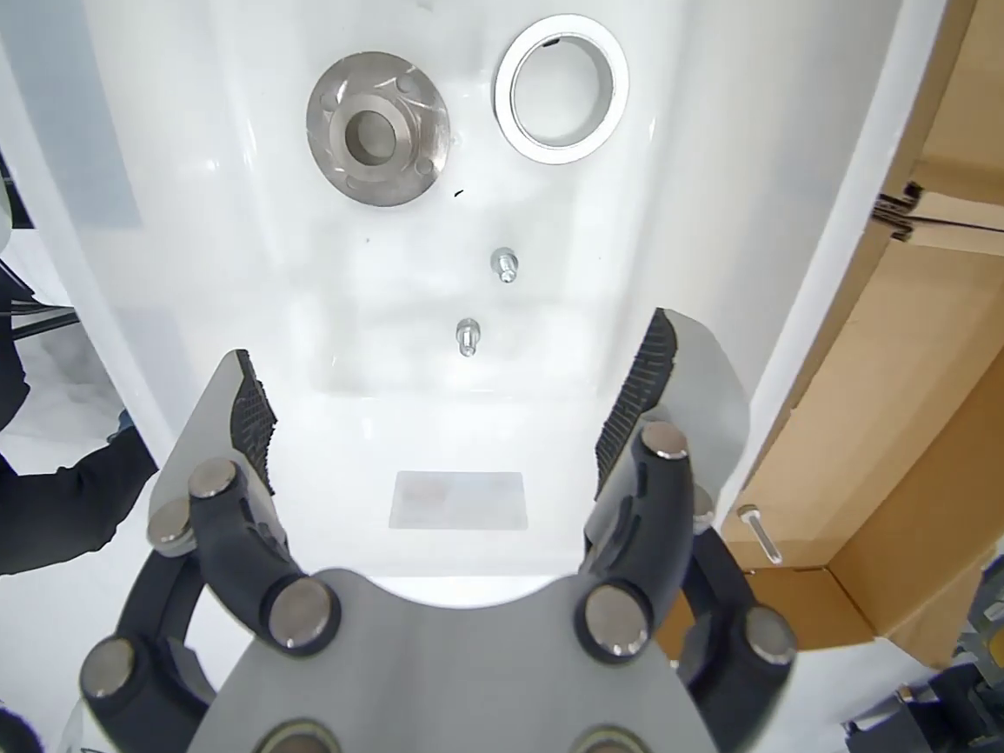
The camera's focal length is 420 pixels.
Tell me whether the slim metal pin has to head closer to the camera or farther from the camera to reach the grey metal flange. closer
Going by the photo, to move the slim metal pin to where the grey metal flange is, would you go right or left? left
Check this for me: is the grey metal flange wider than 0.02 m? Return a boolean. true
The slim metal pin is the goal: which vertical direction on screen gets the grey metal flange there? down
